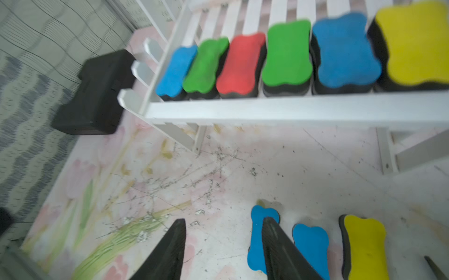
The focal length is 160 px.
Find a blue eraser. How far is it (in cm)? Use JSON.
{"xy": [259, 212], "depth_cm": 22.0}
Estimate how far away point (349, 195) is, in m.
0.21
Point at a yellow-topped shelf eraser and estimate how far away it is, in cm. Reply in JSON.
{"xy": [363, 232], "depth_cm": 17.3}
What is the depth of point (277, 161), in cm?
25.4
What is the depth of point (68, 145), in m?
0.49
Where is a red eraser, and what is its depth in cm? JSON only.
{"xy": [237, 81], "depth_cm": 14.3}
